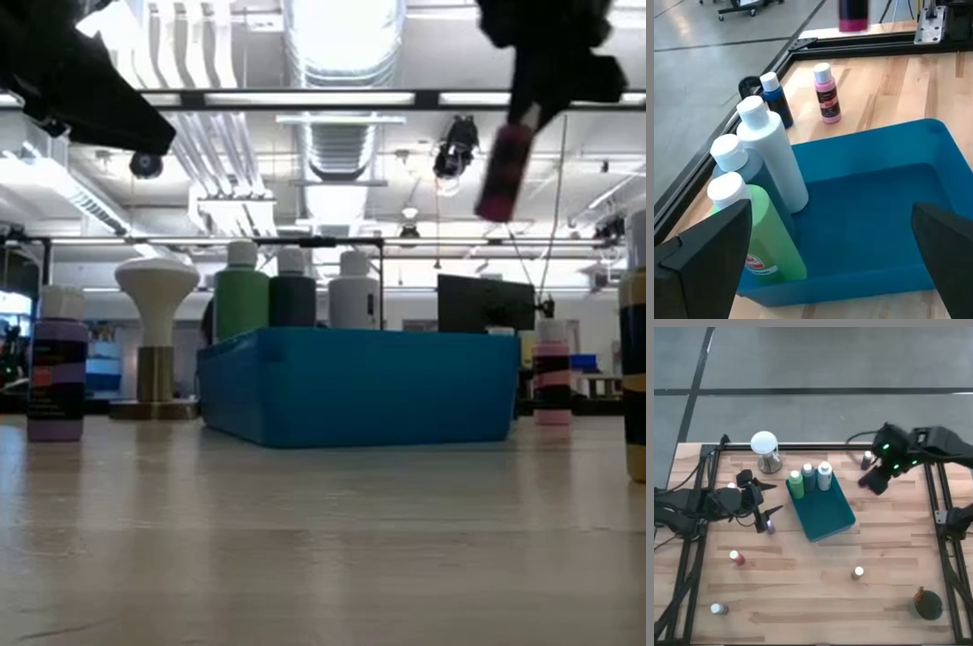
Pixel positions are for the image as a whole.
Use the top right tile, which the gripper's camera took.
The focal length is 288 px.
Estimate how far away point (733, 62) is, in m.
3.06
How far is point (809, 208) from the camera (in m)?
0.38
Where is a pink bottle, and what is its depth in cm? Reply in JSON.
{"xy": [825, 93], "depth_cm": 46.2}
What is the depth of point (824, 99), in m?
0.47
